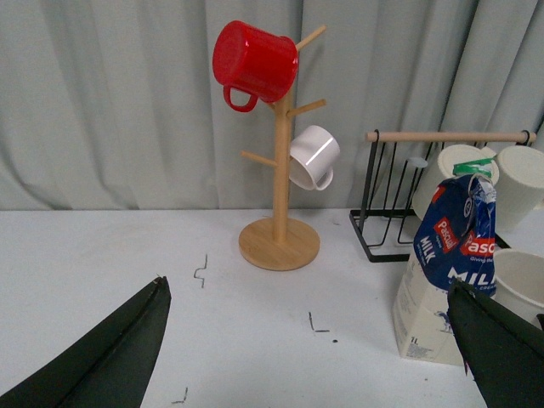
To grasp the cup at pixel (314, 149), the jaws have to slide right.
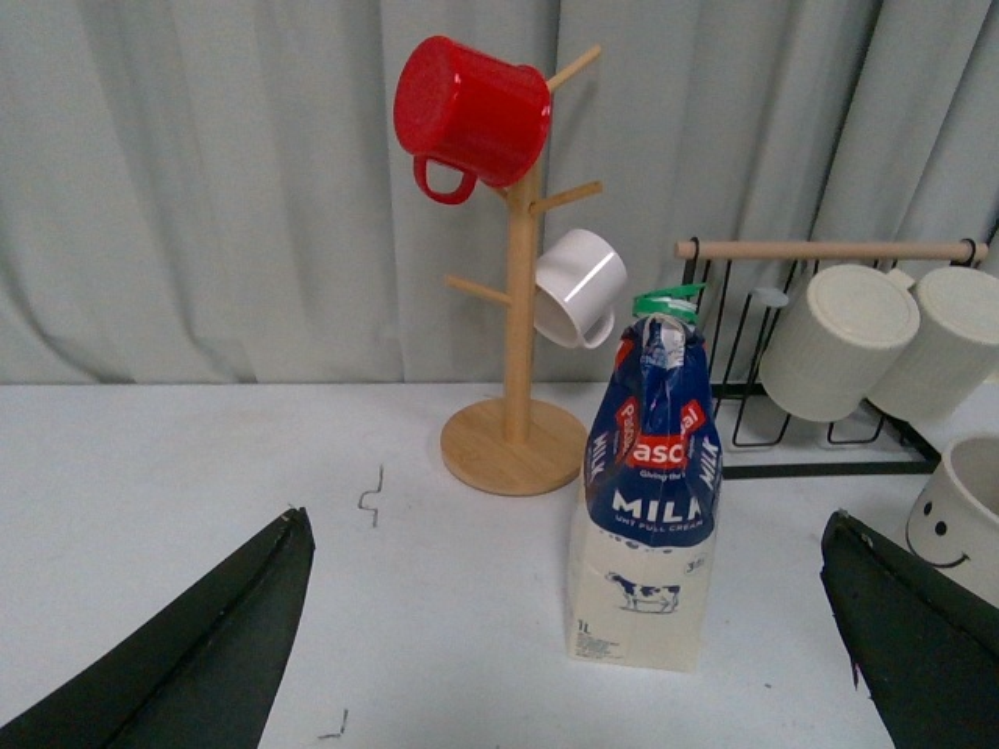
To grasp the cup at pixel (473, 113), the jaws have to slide left.
